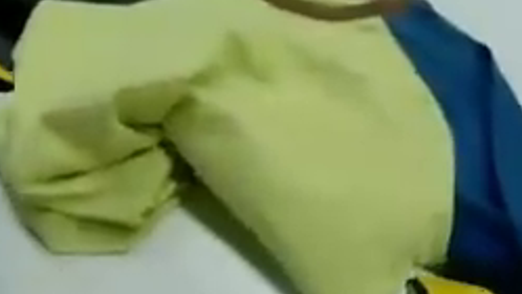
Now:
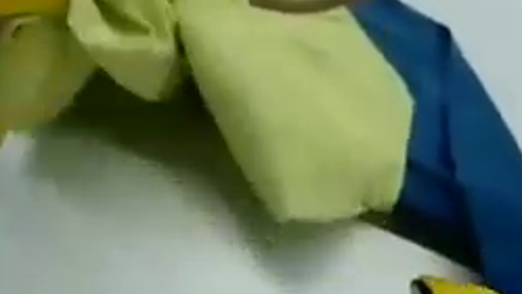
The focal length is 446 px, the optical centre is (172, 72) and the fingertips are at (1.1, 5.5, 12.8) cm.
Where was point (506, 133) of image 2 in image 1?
out of view
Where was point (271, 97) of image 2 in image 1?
[300, 116]
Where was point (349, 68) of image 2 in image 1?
[383, 85]
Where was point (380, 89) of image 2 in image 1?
[415, 109]
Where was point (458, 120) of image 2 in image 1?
[501, 149]
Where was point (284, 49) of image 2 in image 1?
[314, 62]
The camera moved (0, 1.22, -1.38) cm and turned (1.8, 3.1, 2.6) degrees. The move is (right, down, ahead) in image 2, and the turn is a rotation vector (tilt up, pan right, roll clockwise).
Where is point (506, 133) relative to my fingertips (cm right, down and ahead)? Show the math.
Same point in image 1: out of view, so can't triangulate
Depth ≈ 19.3 cm
Right of the camera ≈ 18.3 cm
Down from the camera ≈ 3.3 cm
From the fingertips = (right, down, depth) − fingertips = (18.3, 3.3, 19.3) − (1.1, 5.5, 12.8) = (17.2, -2.2, 6.5) cm
If I closed now, would that point be between the fingertips? no
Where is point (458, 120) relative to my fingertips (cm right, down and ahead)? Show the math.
Same point in image 1: (501, 149)
Lens distortion: too large to triangulate
Depth ≈ 20.9 cm
Right of the camera ≈ 15.7 cm
Down from the camera ≈ 2.6 cm
From the fingertips = (right, down, depth) − fingertips = (15.7, 2.6, 20.9) − (1.1, 5.5, 12.8) = (14.6, -2.9, 8.1) cm
If I closed now, would that point be between the fingertips? no
